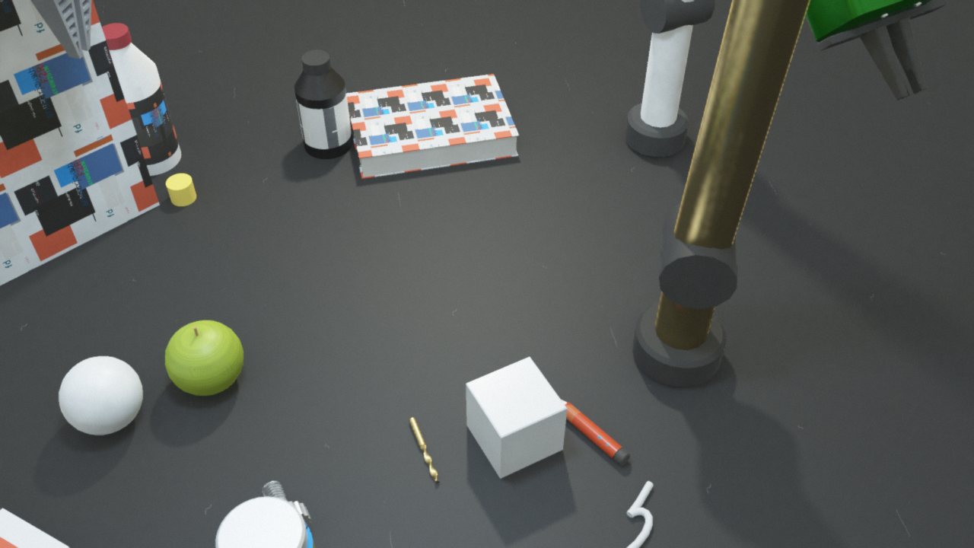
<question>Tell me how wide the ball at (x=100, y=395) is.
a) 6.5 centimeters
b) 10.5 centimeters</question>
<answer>a</answer>
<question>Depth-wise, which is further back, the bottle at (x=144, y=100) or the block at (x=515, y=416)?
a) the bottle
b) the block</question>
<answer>a</answer>
